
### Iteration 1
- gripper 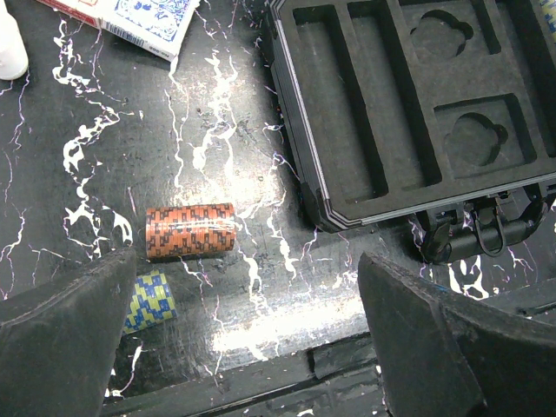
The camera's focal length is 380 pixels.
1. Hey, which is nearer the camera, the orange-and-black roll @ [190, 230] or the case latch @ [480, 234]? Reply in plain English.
Comparing how far the orange-and-black roll @ [190, 230] and the case latch @ [480, 234] are from the camera, the nearer is the orange-and-black roll.
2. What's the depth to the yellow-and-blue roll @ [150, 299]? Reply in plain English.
The camera's distance to the yellow-and-blue roll @ [150, 299] comes out to 26.5 centimeters.
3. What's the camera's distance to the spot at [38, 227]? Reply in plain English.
The spot at [38, 227] is at a depth of 28.8 centimeters.
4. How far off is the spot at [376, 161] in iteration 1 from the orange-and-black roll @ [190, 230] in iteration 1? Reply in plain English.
Straight-line distance, the orange-and-black roll @ [190, 230] in iteration 1 to the spot at [376, 161] in iteration 1: 16.4 centimeters.

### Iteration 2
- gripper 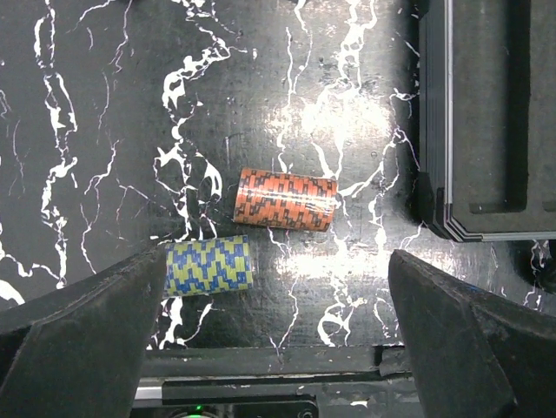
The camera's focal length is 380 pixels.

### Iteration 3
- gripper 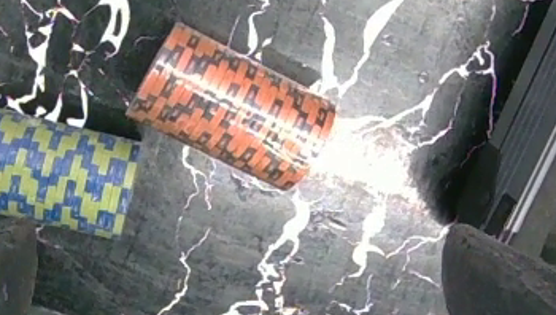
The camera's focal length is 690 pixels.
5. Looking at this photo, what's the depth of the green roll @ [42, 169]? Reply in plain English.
The distance between the lens and the green roll @ [42, 169] is 24.4 centimeters.
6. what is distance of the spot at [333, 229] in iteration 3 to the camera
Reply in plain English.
The depth of the spot at [333, 229] in iteration 3 is 30.4 centimeters.
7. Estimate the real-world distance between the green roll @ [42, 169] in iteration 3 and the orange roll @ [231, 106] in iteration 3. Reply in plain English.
The distance from the green roll @ [42, 169] in iteration 3 to the orange roll @ [231, 106] in iteration 3 is 7.2 centimeters.
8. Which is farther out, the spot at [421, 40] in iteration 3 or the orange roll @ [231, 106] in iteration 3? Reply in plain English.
Out of the spot at [421, 40] in iteration 3 and the orange roll @ [231, 106] in iteration 3, the one further from the camera is the spot at [421, 40] in iteration 3.
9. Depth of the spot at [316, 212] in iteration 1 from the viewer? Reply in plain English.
The camera is separated from the spot at [316, 212] in iteration 1 by 31.7 centimeters.
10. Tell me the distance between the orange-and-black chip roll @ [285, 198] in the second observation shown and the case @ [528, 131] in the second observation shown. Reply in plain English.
The real-world distance between the orange-and-black chip roll @ [285, 198] in the second observation shown and the case @ [528, 131] in the second observation shown is approximately 16.8 centimeters.
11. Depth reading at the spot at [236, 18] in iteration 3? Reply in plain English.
As far as I can tell, the spot at [236, 18] in iteration 3 is 27.1 centimeters from the camera.
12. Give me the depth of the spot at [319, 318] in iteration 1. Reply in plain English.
As far as I can tell, the spot at [319, 318] in iteration 1 is 33.7 centimeters from the camera.
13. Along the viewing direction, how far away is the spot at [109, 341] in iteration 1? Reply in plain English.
Relative to the camera, the spot at [109, 341] in iteration 1 sits at a depth of 11.8 centimeters.
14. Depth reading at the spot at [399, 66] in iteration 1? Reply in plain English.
The spot at [399, 66] in iteration 1 has a depth from the camera of 34.5 centimeters.
